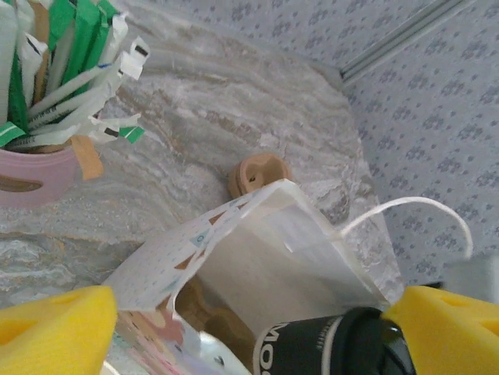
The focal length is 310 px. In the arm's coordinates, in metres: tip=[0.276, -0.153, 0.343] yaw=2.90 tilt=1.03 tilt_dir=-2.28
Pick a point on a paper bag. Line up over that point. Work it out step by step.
Paper bag: at (270, 261)
Going straight down, the gripper lands at: (157, 312)
Gap right in the picture ≈ 0.125 m
Gap up in the picture ≈ 0.051 m
Picture right, in the arm's axes = (cos(yaw), sin(yaw)) = (cos(2.90), sin(2.90)) = (-0.971, 0.239)
Picture up, in the arm's axes = (-sin(yaw), cos(yaw)) = (-0.239, -0.971)
Move = gap right × picture right + gap up × picture up = 0.125 × (-0.971, 0.239) + 0.051 × (-0.239, -0.971) = (-0.134, -0.020) m
Goal = tip + move = (0.276, -0.153) + (-0.134, -0.020) = (0.142, -0.173) m
Length of the move = √((-0.134)² + (-0.020)²) = 0.135 m
Lined up to begin with (within 0.02 m)? 0.135 ≥ 0.02, so no
